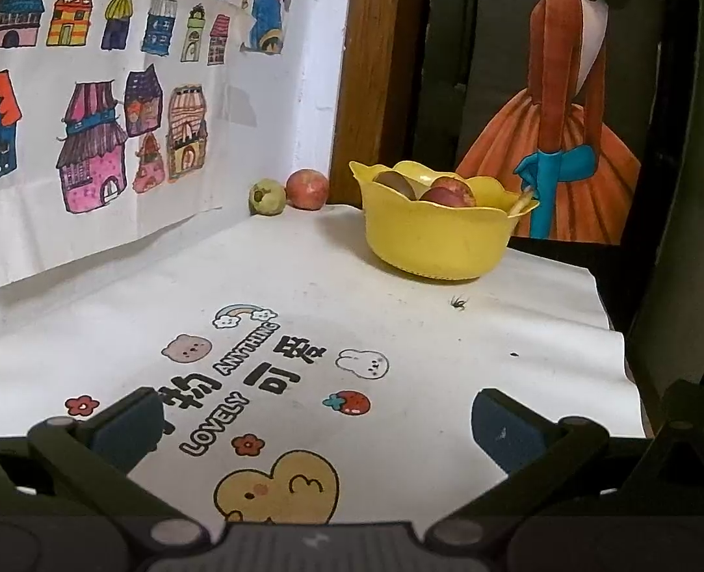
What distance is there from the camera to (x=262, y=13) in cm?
56.7

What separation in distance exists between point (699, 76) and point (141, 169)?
1.784 m

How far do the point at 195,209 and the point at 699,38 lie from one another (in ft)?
5.814

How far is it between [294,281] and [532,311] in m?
0.259

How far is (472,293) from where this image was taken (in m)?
0.526

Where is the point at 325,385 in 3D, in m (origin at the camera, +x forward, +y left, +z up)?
(0.335, 0.018, -0.070)

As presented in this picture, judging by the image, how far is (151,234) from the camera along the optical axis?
18.27 inches

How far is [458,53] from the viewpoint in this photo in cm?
90.1

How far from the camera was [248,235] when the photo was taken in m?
0.601

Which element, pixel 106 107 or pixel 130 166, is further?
pixel 130 166

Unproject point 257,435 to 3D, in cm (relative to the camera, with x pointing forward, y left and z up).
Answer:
(27.5, 5.6, -9.0)

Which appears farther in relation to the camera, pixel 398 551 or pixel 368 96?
pixel 368 96

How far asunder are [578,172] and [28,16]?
1166 mm

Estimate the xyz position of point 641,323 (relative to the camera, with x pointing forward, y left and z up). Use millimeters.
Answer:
(1552, -1076, -141)

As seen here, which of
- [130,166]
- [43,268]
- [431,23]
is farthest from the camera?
[431,23]

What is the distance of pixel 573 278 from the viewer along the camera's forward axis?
0.628 meters

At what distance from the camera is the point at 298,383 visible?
1.090 feet

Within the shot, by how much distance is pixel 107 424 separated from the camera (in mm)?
101

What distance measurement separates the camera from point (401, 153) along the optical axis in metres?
0.960

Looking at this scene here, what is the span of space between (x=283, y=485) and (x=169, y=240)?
34.0cm

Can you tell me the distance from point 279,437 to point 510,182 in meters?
0.938

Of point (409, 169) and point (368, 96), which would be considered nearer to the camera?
point (409, 169)

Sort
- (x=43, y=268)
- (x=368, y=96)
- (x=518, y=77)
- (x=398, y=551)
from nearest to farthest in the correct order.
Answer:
(x=398, y=551) → (x=43, y=268) → (x=368, y=96) → (x=518, y=77)
